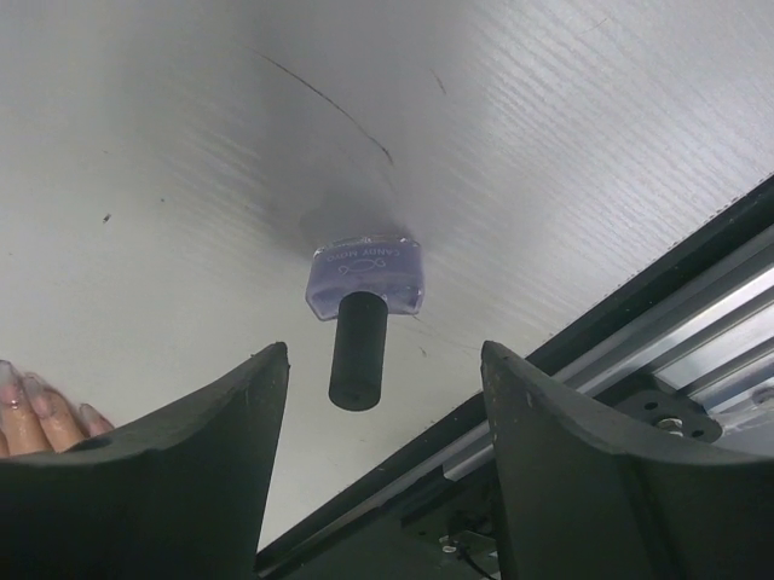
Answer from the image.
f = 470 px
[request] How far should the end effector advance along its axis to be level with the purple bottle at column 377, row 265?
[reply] 2.8 centimeters
